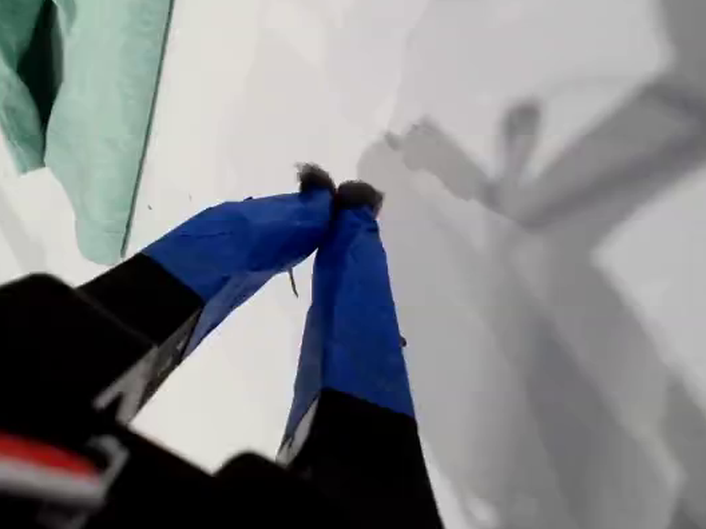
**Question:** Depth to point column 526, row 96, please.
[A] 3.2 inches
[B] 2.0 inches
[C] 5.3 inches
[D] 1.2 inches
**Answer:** [C] 5.3 inches

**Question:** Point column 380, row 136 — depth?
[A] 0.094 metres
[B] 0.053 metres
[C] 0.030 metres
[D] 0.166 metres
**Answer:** [D] 0.166 metres

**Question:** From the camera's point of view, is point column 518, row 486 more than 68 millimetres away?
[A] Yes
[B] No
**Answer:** [A] Yes

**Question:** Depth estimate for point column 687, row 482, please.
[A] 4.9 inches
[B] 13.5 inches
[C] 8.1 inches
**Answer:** [A] 4.9 inches

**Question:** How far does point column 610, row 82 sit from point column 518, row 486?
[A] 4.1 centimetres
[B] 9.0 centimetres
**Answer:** [B] 9.0 centimetres

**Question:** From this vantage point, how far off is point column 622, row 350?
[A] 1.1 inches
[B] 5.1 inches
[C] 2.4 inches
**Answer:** [B] 5.1 inches

